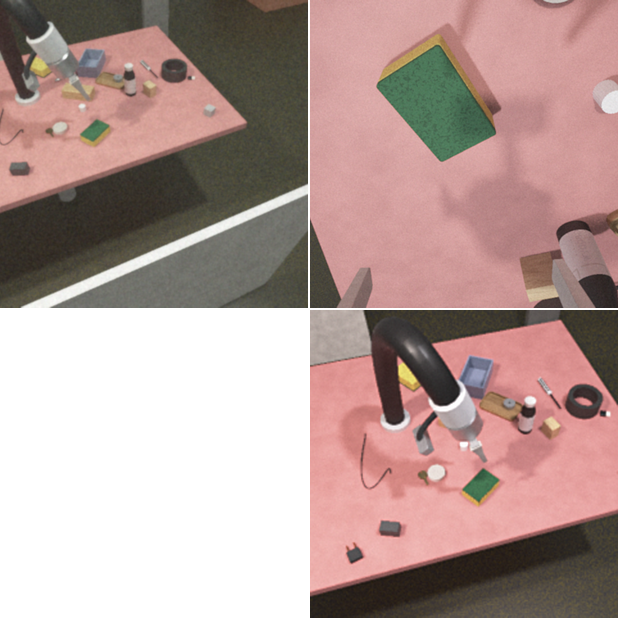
Q1. Is the gap between the camera and the cap at pixel (609,96) smaller than 61 centimetres? Write 1 for yes and 0 for no.
A1. 1

Q2. Between point (343,165) and the block at pixel (538,277), what's closest to the camera?
A2. point (343,165)

Q3. Compared with point (380,111), is the bottle at pixel (587,264) closer to the camera? Write 1 for yes and 0 for no.
A3. 0

Q4. Please give distance of the block at pixel (538,277) from the sponge at pixel (437,99). [cm] Write numbers in words.
A4. twenty-eight centimetres

Q5. How much distance separates the camera from the sponge at pixel (437,99)? [cm] Write numbers in words.
A5. twenty-five centimetres

Q6. If you stretched a string from the bottle at pixel (587,264) straight to point (340,107), how long would it be? [cm] Write numbers in words.
A6. thirty centimetres

Q7. depth of point (431,256)
[cm] Write numbers in words.
A7. forty-two centimetres

Q8. Tell me by how much point (577,208) is farther from the camera than point (362,117). [cm] Write numbers in words.
A8. nine centimetres

